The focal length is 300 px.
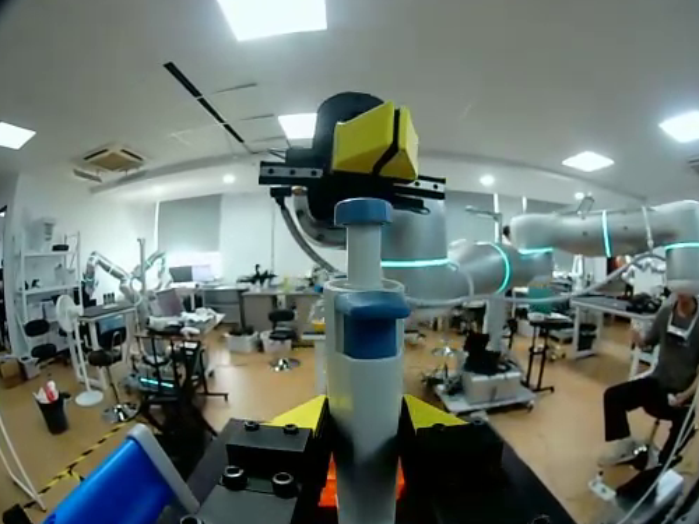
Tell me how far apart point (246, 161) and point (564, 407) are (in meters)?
4.457

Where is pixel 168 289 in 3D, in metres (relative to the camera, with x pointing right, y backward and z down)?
(-1.381, -1.957, 0.185)

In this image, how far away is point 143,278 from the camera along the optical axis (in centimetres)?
244.2

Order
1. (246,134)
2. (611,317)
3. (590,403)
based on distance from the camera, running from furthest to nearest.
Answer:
1. (611,317)
2. (246,134)
3. (590,403)

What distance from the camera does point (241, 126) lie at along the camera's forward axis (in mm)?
2805

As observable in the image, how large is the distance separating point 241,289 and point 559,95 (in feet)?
15.380

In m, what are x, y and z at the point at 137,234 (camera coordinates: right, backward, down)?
(-4.263, -4.866, -0.657)

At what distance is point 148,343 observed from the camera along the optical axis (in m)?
2.302

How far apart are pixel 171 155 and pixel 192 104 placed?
147.6cm

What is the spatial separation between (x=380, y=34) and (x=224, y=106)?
1581 millimetres

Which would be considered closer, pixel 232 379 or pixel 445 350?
pixel 232 379

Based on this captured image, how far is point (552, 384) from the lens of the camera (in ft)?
7.177

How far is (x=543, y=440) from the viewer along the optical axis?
4.551 feet

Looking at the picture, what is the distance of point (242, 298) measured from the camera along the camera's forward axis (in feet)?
13.118

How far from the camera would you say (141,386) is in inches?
78.07

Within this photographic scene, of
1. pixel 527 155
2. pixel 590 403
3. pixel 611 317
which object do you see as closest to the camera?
pixel 590 403

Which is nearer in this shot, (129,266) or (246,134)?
(246,134)

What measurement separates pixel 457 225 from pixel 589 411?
13.569 feet

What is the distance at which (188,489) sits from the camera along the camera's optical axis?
194mm

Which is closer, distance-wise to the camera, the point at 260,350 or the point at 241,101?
the point at 241,101

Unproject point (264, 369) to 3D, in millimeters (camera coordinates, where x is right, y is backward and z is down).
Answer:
(-929, -2983, 1152)

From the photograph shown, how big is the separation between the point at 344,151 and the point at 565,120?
328.1cm

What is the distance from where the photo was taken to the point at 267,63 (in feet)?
5.825
